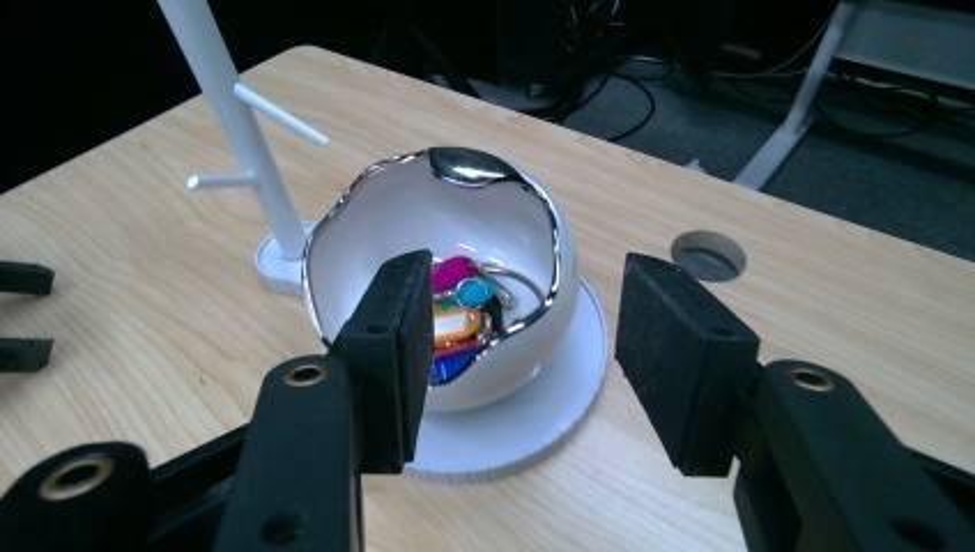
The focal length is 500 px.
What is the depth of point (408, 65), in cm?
156.9
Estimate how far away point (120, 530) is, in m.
0.05
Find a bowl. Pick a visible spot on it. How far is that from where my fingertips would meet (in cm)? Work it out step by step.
Where the fingertips would meet: pixel (526, 304), depth ≈ 11.2 cm
Bowl: pixel (442, 201), depth ≈ 28.8 cm
Forward = object depth - fingertip depth = 28.8 - 11.2 = 17.6 cm
Right of the fingertips ≈ -3.4 cm
Down from the fingertips ≈ -4.9 cm
Total distance = √(forward² + right² + down²) = √(17.6² + (-3.4)² + (-4.9)²) = 18.6 cm
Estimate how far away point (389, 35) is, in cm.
147.0
